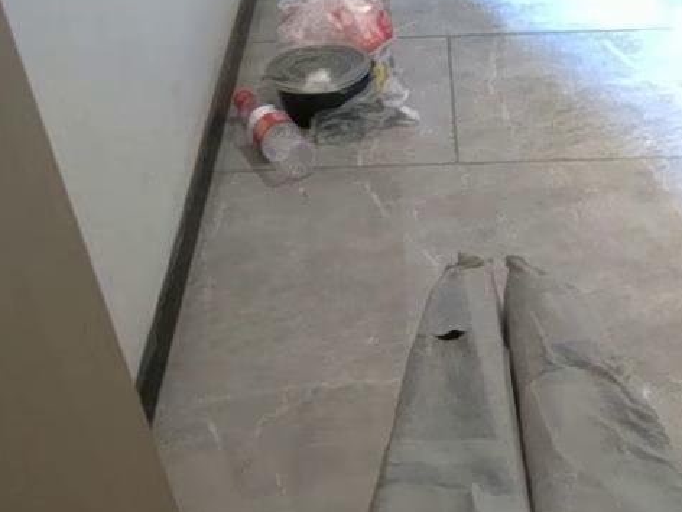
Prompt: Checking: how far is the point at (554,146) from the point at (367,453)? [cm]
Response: 63.1 centimeters.

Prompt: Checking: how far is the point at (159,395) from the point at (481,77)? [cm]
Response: 81.3 centimeters.

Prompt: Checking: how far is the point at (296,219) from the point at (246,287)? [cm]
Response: 15.0 centimeters.

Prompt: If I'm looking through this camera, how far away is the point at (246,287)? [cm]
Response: 121.2 centimeters.

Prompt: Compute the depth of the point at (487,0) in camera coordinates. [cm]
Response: 181.5 centimeters.

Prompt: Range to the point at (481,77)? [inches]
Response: 62.5 inches.

